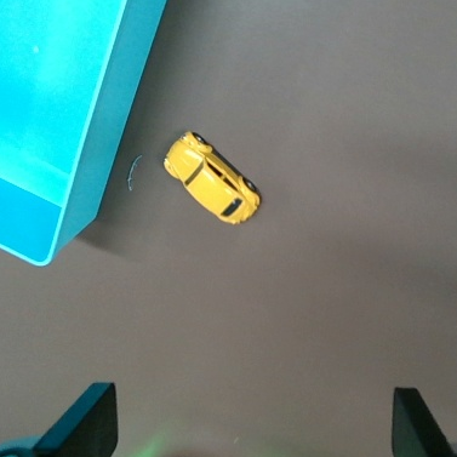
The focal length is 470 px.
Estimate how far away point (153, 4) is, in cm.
41.3
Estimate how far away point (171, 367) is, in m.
0.589
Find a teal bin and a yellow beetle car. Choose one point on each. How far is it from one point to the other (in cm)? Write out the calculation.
Teal bin: pixel (23, 36), depth ≈ 46.6 cm
Yellow beetle car: pixel (193, 163), depth ≈ 46.6 cm
Gap in the image plane ≈ 21.3 cm
Depth gap = 46.6 - 46.6 = 0.0 cm
Total distance = √(gap in the image plane² + depth gap²) = √(21.3² + 0.0²) = 21.3 cm
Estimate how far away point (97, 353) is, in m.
0.596
